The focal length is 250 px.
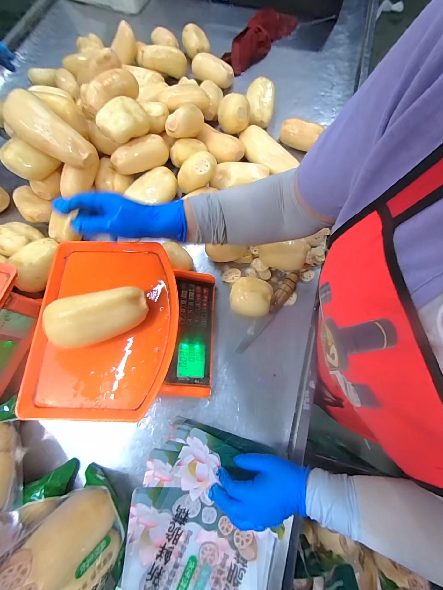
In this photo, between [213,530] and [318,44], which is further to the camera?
[318,44]

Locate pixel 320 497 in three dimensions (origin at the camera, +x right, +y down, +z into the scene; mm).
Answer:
(136, 276, 336)

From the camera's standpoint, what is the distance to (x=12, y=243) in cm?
51.9

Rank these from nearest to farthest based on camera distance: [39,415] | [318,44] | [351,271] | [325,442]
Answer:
1. [351,271]
2. [39,415]
3. [318,44]
4. [325,442]

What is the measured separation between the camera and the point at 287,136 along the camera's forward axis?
624 millimetres

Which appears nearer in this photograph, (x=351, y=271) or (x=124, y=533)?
(x=351, y=271)

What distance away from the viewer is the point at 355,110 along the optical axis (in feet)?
0.705

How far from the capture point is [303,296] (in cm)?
52.4

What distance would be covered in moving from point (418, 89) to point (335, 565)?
24.72 inches

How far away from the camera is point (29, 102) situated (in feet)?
1.456

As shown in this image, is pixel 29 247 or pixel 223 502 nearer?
pixel 223 502

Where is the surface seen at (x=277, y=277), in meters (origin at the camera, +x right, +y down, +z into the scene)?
(0.125, -0.041, 0.543)

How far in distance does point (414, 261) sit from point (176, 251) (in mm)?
418

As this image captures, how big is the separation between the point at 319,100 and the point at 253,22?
34.4 centimetres

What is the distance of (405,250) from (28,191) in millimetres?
723

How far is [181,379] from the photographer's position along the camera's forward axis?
43.0 centimetres

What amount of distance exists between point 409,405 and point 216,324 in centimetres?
37.1

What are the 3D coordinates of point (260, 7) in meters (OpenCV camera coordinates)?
(0.132, -0.962, 0.806)

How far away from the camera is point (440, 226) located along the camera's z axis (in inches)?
6.49

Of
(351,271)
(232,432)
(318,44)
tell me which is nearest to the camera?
(351,271)

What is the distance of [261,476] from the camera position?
0.376 meters

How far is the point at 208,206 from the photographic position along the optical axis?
0.354 m

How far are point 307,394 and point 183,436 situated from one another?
233 millimetres
